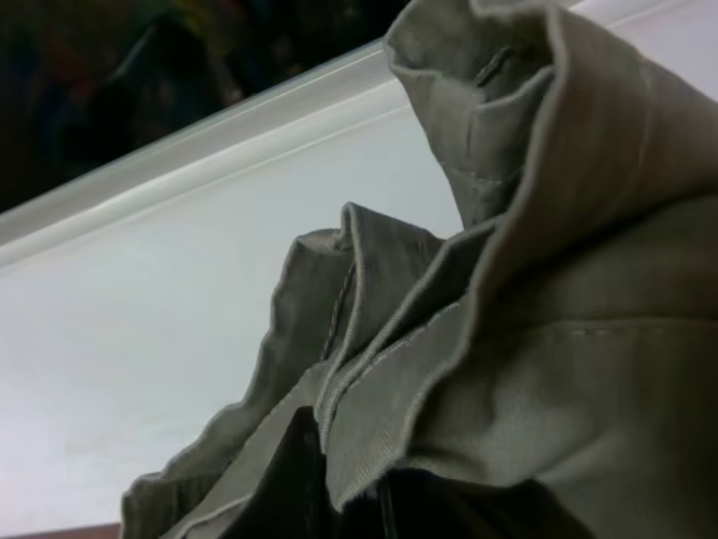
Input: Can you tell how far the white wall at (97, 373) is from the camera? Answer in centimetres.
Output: roughly 41.9 cm
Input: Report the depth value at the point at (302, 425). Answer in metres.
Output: roughly 0.082 m
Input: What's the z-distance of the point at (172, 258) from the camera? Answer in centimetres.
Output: roughly 34.0 cm
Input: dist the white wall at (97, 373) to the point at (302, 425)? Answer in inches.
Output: roughly 16.1 in
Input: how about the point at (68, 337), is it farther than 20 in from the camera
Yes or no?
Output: no
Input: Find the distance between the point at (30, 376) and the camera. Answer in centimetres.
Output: roughly 43.2 cm
